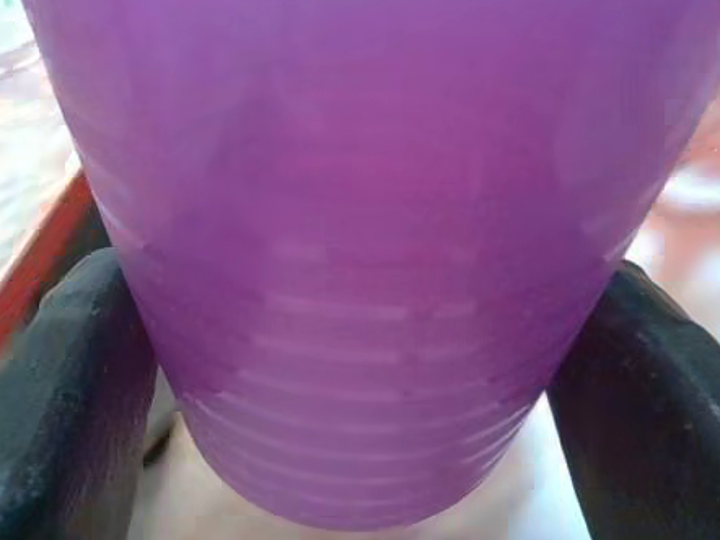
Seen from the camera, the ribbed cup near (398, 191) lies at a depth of 56 millimetres.
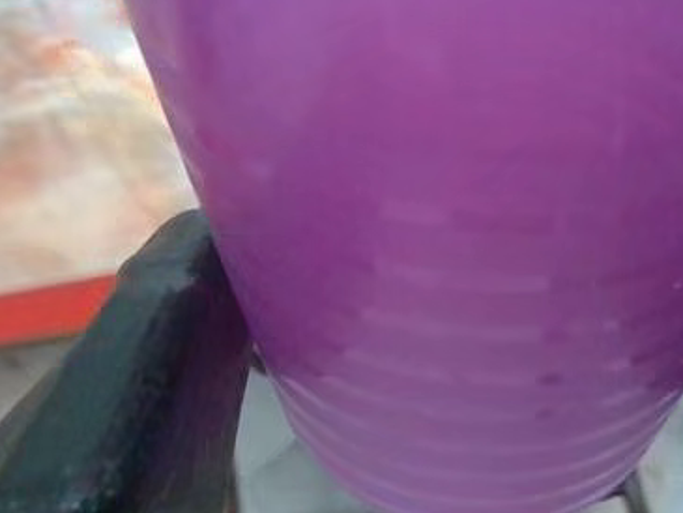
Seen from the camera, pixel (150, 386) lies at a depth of 64 millimetres.
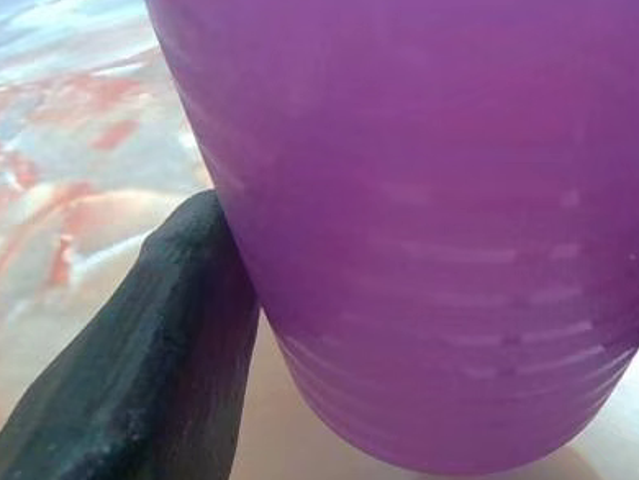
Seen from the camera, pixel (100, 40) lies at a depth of 441 millimetres.
